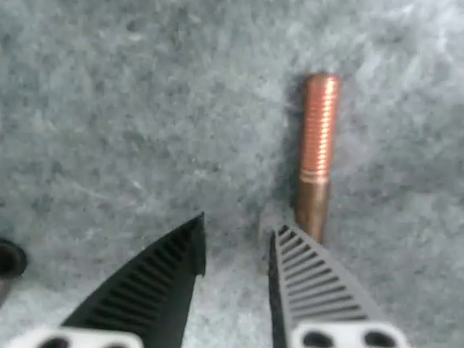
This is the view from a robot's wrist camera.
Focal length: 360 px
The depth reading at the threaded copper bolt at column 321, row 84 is 96 mm.
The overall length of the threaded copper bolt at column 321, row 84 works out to 49 mm.
